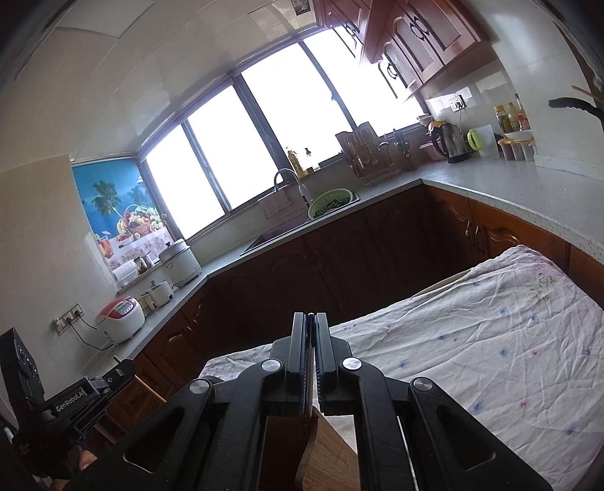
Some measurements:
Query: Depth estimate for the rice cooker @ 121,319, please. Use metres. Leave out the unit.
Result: 0.88
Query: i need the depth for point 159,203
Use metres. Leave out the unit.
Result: 2.05
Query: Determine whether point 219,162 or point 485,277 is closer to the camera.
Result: point 485,277
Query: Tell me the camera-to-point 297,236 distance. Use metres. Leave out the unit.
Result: 1.26
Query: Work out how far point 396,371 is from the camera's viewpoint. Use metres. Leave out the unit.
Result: 0.28
